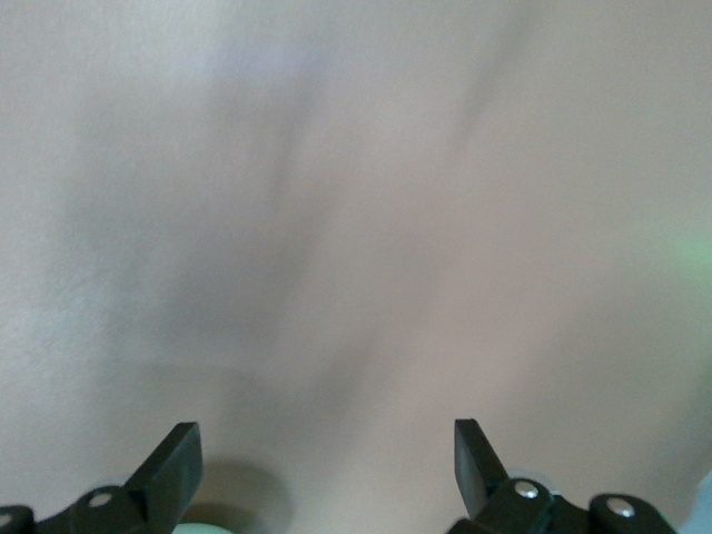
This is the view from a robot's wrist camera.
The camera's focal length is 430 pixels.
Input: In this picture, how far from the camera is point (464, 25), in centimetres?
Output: 22.2cm
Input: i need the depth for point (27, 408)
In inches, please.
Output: 9.4in
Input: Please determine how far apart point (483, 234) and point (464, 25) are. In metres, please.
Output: 0.123m
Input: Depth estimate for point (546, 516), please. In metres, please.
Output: 0.095m
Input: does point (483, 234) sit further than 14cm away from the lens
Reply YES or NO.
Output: YES
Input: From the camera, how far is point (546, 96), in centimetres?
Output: 25.3cm
